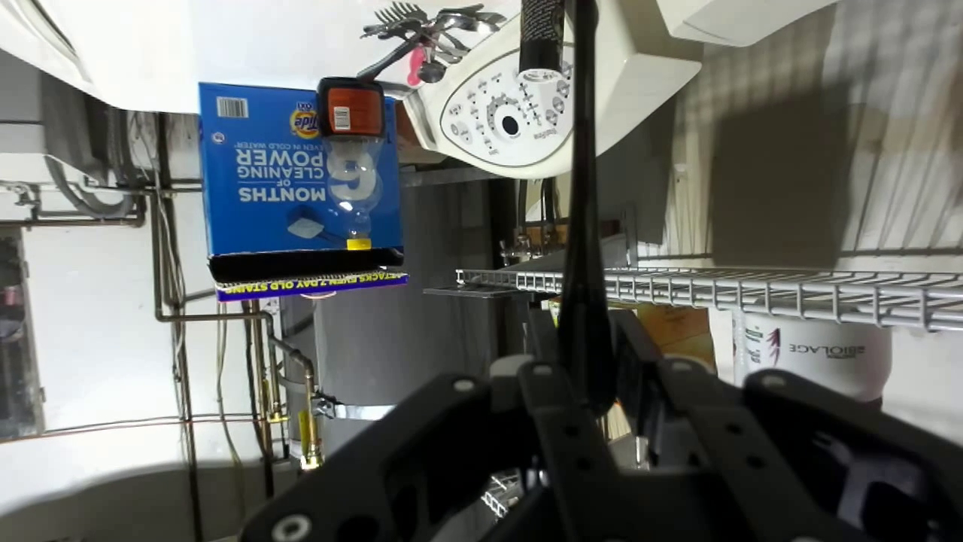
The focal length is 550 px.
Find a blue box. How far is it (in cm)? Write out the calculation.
Position in the image: (279, 223)
Edge pixels: (294, 90), (308, 292)
Apparent size = √((308 - 294)² + (292 - 90)²) = 202 px
Real size ≈ 29.4 cm
Depth = focal length · real size / apparent size = 550 · 29.4 / 202 = 80.0 cm
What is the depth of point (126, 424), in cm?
174.1
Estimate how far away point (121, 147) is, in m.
1.658
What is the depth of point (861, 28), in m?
0.631
